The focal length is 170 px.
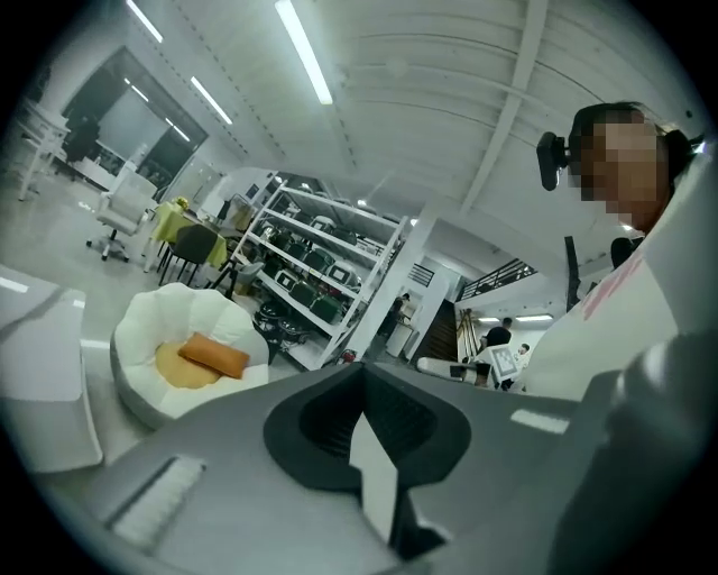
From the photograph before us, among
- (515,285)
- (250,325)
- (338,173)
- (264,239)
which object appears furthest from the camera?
(515,285)

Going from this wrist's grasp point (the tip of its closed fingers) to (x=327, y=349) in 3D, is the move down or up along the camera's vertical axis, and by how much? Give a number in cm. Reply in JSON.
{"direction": "down", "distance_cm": 58.0}

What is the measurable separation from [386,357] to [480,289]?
4366 millimetres

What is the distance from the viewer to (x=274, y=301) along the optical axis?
6.609ft

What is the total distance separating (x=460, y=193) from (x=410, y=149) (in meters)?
0.87

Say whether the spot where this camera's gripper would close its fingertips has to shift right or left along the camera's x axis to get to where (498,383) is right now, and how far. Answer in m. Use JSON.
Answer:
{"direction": "right", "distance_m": 0.222}

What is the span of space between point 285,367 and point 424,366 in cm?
173.4

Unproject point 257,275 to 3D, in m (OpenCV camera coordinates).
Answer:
(-1.269, -0.096, 1.895)

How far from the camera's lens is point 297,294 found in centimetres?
181.7

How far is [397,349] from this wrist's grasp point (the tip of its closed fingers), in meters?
3.78

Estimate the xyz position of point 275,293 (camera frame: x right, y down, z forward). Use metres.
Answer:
(-1.375, 0.165, 2.560)

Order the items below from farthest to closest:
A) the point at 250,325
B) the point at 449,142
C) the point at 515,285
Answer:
the point at 515,285 → the point at 449,142 → the point at 250,325

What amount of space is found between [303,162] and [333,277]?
2.88 m

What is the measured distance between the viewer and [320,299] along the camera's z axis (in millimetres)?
1743

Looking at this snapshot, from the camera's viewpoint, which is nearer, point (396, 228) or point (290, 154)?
point (396, 228)

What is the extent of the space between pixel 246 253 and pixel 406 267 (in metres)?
2.36

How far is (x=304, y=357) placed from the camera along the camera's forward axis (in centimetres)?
166.3

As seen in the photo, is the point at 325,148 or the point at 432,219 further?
the point at 325,148

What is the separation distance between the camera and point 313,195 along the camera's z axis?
2.00 meters

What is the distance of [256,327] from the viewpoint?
1718mm

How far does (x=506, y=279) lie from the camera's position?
12.832 feet

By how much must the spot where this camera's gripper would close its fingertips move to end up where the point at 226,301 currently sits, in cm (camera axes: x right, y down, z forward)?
(-93.0, 7.1, 86.9)

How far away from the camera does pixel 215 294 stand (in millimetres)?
932

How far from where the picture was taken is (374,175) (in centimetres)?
246.6

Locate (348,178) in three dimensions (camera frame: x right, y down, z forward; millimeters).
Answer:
(-208, -1776, 2577)

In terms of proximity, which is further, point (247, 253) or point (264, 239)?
point (247, 253)

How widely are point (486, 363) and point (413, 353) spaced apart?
12.439ft
